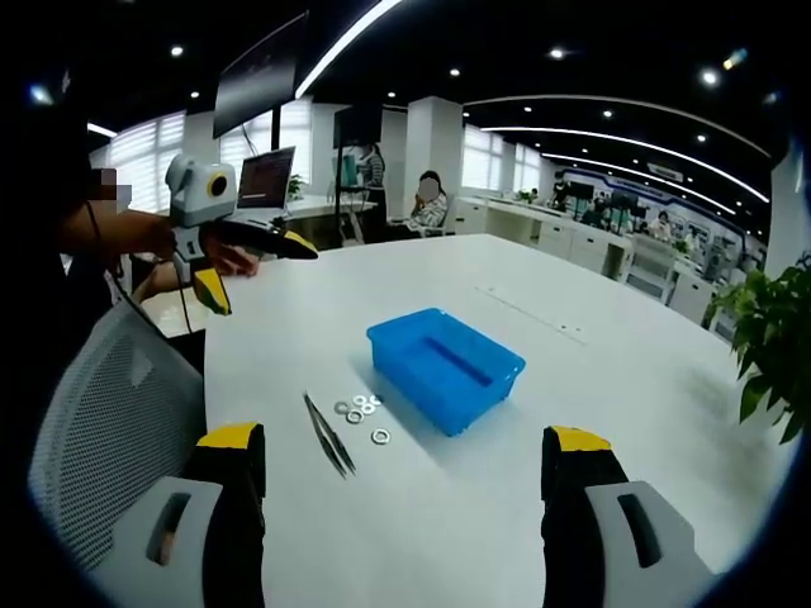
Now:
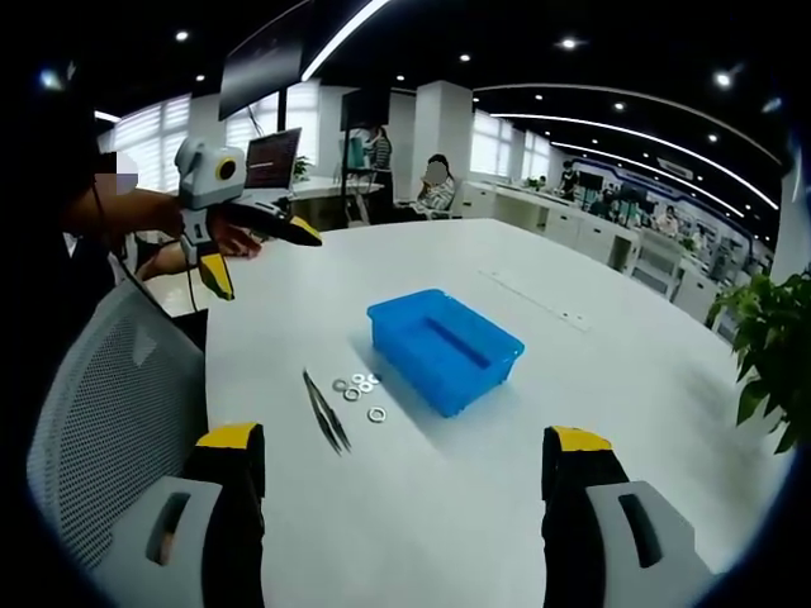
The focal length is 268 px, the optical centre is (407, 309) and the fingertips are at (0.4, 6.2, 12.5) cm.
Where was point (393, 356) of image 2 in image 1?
[394, 376]
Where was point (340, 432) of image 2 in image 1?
[344, 455]
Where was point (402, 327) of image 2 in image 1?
[402, 347]
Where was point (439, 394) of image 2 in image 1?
[442, 414]
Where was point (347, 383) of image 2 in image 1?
[349, 405]
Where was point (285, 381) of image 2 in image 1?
[286, 404]
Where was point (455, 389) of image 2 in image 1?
[458, 408]
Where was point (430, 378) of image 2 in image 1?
[432, 397]
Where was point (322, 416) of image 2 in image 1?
[325, 439]
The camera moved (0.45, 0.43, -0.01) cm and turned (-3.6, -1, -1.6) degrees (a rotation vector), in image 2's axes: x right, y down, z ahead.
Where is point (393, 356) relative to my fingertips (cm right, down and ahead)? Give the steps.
In image 1: (394, 376)
Lens distortion: small
With the camera's turn undone = (394, 376) rotated by (3.6, 1, 1.6) degrees = (397, 358)
Shift in x = 397 - 393 = 4 px, too small to triangulate
Estimated depth ≈ 31.8 cm
Right of the camera = (x - centre x) × depth / focal length = (393 - 407) × 31.8 / 268 = -1.7 cm
Down from the camera = (y - centre y) × depth / focal length = (356 - 309) × 31.8 / 268 = 5.6 cm
From the fingertips = (right, down, depth) - fingertips = (-1.7, 5.6, 31.8) - (0.4, 6.2, 12.5) = (-2.1, -0.6, 19.3) cm
Between the fingers? no
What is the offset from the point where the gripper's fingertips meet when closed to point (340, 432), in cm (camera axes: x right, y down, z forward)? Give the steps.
In image 1: (344, 455)
Lens distortion: too large to triangulate
Estimated depth ≈ 23.8 cm
Right of the camera ≈ -6.5 cm
Down from the camera ≈ 12.1 cm
From the fingertips = (right, down, depth) - fingertips = (-6.5, 12.1, 23.8) - (0.4, 6.2, 12.5) = (-6.9, 5.9, 11.3) cm
Between the fingers? no
